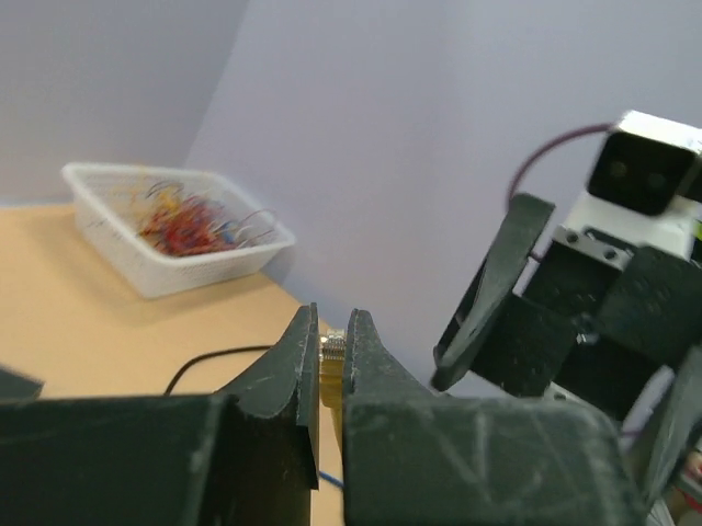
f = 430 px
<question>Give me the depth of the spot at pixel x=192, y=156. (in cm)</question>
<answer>94.4 centimetres</answer>
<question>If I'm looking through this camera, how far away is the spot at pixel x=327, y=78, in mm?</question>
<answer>802 millimetres</answer>
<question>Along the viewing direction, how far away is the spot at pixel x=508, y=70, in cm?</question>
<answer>68.9 centimetres</answer>
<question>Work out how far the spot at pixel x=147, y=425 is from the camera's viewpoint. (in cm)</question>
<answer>3.2 centimetres</answer>
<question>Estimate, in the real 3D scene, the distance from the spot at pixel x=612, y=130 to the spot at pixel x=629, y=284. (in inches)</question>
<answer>3.0 inches</answer>
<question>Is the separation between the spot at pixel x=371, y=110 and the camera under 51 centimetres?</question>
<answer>no</answer>
